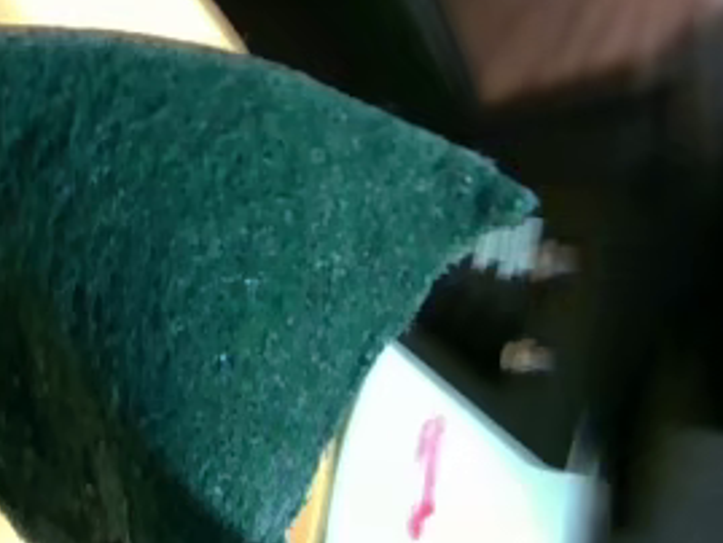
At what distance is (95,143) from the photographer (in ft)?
0.26

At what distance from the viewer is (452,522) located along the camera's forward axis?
0.28 m

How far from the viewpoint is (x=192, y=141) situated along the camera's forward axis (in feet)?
0.27

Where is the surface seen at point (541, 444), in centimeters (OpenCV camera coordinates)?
(3.1, 3.2, 16.8)

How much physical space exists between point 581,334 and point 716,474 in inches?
1.12

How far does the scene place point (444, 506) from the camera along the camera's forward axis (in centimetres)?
28.0

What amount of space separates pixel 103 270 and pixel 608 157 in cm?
9.1

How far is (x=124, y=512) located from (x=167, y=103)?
3.9 centimetres

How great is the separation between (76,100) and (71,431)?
3.2 cm

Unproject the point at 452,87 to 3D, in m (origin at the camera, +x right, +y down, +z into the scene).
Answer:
(0.024, -0.052, 0.258)

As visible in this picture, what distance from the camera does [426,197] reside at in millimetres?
89

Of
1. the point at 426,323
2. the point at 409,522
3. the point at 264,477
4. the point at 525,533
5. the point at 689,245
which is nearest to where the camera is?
the point at 264,477

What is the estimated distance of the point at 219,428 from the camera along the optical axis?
0.08 m

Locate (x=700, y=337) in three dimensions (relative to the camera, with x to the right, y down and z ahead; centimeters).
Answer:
(5.0, 1.0, 14.6)

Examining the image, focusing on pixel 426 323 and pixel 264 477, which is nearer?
pixel 264 477

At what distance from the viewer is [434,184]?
0.09 metres

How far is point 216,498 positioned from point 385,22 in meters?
0.18

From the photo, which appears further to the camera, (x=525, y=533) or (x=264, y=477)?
(x=525, y=533)

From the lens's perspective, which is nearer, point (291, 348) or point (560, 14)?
point (291, 348)

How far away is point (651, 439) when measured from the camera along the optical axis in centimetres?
14.3

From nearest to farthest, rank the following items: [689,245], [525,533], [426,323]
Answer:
[689,245], [426,323], [525,533]

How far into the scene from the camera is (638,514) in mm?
143
